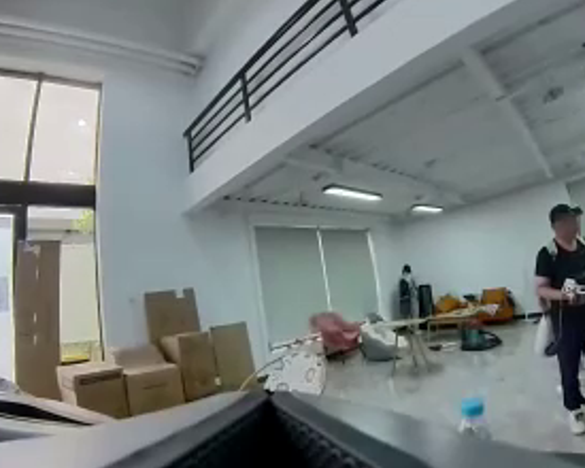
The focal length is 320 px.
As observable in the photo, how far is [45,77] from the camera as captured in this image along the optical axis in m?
3.189

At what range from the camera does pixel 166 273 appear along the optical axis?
3741 mm

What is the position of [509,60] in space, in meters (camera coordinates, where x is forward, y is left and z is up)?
(2.086, -1.715, 1.346)

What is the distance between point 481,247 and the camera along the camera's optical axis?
5449 millimetres

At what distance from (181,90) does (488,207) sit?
5.518 meters

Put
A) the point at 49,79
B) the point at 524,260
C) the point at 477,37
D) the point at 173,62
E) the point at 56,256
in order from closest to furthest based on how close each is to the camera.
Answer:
1. the point at 477,37
2. the point at 56,256
3. the point at 49,79
4. the point at 173,62
5. the point at 524,260

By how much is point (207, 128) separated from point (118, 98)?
1.252 meters

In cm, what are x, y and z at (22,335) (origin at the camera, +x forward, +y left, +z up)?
(244.2, 258.3, -98.9)

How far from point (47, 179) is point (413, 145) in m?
4.215

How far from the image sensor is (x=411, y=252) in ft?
20.777

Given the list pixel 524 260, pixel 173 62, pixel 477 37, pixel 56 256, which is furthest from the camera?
pixel 524 260

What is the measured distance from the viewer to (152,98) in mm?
3948

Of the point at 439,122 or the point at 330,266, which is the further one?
the point at 330,266

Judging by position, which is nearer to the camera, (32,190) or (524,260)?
(32,190)

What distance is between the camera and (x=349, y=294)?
5.715 meters

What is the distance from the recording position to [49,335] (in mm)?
2615

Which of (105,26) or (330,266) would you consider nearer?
(105,26)

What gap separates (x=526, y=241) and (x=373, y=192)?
10.051ft

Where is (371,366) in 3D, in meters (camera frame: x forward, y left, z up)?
(4.192, -1.087, -1.822)

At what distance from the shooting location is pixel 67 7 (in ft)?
9.881

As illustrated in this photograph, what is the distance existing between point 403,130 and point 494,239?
3.505 meters

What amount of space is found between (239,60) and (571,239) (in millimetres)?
3552

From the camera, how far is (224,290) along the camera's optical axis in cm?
423.7
